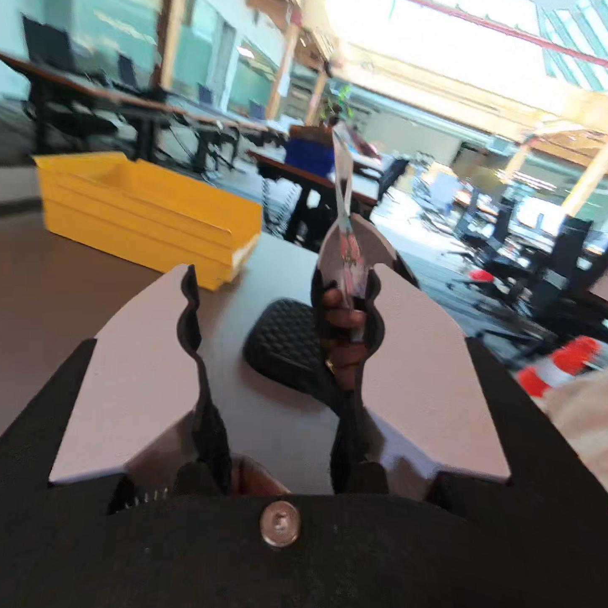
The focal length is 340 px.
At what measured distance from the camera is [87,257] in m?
0.46

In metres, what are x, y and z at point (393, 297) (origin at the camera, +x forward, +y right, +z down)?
(0.106, 0.027, -0.002)

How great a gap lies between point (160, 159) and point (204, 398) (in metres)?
4.71

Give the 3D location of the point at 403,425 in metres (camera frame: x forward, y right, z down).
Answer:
(0.069, 0.019, 0.024)

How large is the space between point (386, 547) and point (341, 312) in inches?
8.25

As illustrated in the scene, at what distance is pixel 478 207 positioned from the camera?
14.630ft

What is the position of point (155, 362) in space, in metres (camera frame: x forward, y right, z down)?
(0.080, -0.036, 0.014)

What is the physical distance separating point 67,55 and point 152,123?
2.492 ft

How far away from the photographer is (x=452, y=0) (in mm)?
4545

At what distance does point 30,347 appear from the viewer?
29.6cm

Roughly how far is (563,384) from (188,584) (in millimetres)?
394

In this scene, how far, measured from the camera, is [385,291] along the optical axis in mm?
109

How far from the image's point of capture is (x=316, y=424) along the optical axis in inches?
13.67

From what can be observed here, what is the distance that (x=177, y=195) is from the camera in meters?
0.62

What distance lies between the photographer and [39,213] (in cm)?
51.0

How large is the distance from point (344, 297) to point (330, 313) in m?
0.02

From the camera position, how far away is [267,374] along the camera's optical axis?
1.244 feet
